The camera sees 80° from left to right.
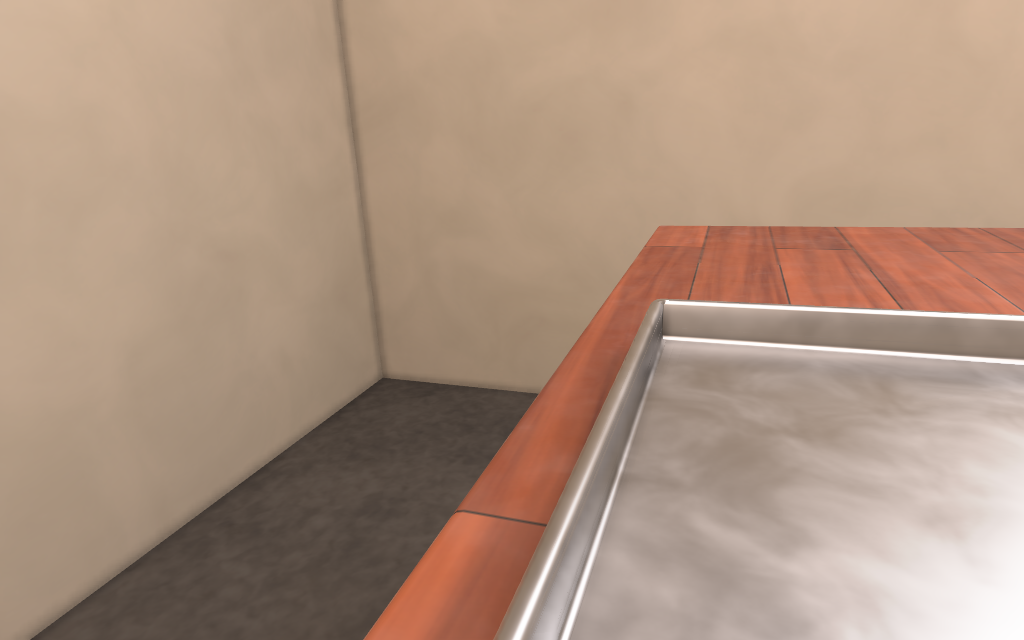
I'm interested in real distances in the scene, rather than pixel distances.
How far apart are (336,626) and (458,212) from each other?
1.410m

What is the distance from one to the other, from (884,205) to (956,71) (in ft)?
1.227

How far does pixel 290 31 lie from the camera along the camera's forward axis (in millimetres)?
1932

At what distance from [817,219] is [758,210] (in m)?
0.169

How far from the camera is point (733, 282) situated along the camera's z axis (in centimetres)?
71.6

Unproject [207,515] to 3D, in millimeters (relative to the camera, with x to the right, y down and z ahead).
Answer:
(-842, 540, 1693)

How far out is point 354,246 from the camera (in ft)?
7.634

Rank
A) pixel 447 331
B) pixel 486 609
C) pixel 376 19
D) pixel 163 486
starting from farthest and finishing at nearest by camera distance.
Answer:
pixel 447 331, pixel 376 19, pixel 163 486, pixel 486 609

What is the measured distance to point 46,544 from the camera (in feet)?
4.319

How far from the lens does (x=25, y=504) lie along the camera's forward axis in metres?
1.272

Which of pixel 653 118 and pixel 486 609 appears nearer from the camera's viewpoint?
pixel 486 609

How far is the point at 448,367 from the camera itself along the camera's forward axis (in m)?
2.448

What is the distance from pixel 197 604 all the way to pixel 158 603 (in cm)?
9.3

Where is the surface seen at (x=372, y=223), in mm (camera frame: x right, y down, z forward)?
(-538, -372, 2363)

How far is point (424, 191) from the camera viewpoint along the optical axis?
2249 millimetres

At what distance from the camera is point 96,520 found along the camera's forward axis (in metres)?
1.420

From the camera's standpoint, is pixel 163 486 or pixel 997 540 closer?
pixel 997 540

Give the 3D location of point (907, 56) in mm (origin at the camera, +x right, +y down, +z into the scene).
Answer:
(1066, -710, 1651)

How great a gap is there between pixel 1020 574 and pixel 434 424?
6.500ft

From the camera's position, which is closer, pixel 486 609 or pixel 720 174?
pixel 486 609

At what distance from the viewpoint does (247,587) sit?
1.414m

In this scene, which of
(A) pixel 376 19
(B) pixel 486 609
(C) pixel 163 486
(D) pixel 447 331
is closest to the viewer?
(B) pixel 486 609

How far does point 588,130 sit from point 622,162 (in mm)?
152
